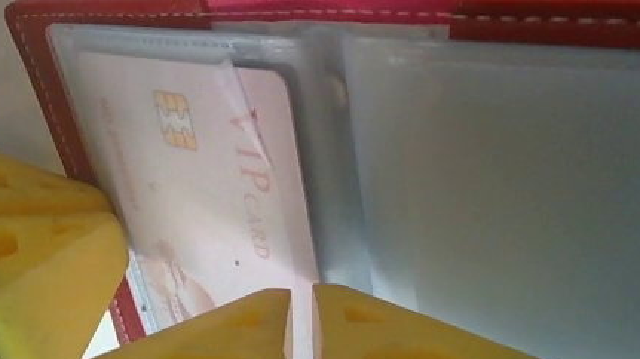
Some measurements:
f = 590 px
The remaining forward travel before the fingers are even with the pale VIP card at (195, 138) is 2.6 centimetres.
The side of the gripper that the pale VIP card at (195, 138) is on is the left.
